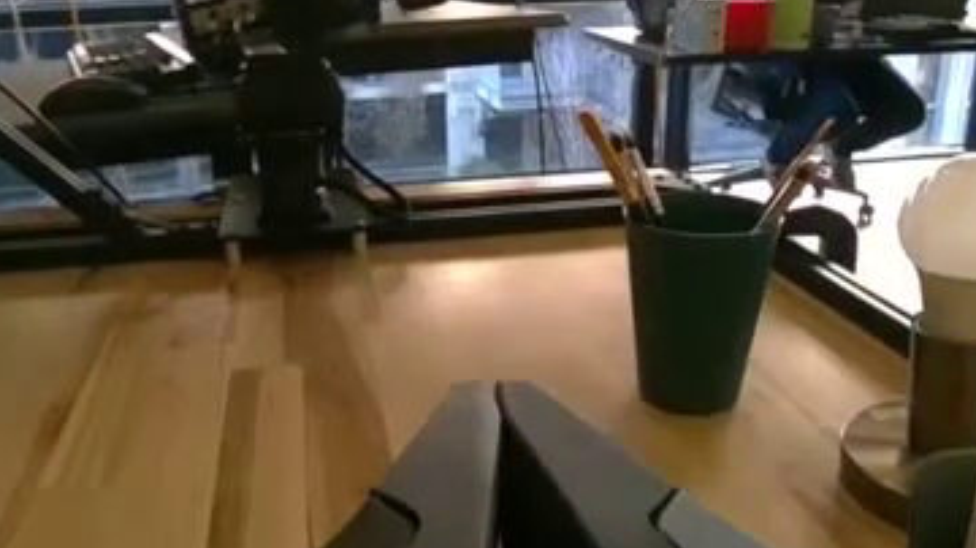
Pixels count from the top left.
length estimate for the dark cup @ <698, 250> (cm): 12.3
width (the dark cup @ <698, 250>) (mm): 63
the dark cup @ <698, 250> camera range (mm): 434
